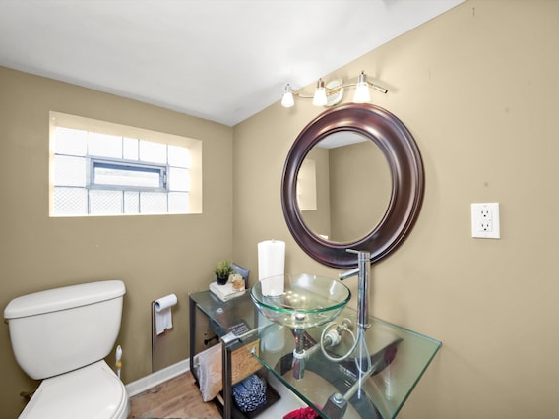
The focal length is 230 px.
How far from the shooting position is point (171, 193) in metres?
2.00

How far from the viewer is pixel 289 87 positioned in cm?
134

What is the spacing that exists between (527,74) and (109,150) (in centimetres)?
231

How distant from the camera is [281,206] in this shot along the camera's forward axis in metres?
1.58

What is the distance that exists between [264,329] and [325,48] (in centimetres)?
147

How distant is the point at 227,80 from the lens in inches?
55.1

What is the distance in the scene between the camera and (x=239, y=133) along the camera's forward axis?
204cm

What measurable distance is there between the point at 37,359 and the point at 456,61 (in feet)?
7.96

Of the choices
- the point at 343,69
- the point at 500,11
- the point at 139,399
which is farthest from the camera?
the point at 139,399

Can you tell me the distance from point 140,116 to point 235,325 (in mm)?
1591

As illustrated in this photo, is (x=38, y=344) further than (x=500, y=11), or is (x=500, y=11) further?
(x=38, y=344)

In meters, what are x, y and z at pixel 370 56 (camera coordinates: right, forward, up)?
(0.46, 1.11, 0.76)

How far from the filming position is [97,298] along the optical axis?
138 centimetres

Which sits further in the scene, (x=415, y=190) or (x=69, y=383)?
(x=69, y=383)

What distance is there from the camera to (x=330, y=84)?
1.25 meters

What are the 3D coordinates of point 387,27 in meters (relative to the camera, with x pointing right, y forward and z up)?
(0.47, 0.96, 0.79)

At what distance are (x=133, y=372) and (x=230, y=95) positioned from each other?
6.92 feet

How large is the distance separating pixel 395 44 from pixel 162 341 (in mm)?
2429

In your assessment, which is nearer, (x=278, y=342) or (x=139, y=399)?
(x=278, y=342)

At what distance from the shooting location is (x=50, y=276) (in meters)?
1.42

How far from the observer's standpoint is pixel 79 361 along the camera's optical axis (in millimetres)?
1331

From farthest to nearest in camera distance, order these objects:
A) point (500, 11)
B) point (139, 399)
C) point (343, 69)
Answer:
point (139, 399)
point (343, 69)
point (500, 11)

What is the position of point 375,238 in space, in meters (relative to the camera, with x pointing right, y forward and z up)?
(0.47, 1.08, -0.14)
